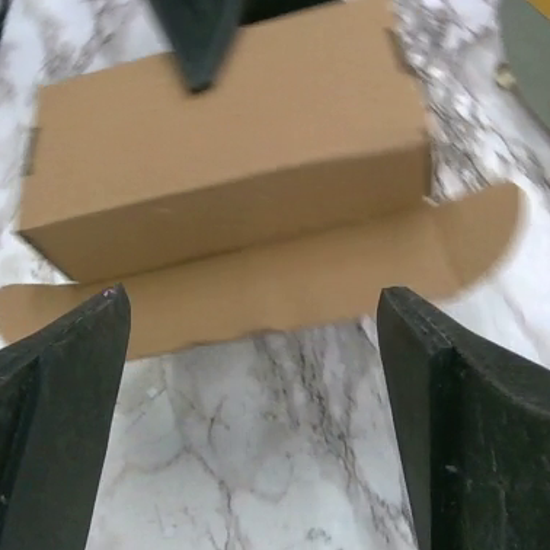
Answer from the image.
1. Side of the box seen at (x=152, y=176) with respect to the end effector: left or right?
left
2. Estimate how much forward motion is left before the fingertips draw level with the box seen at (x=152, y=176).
~9.1cm
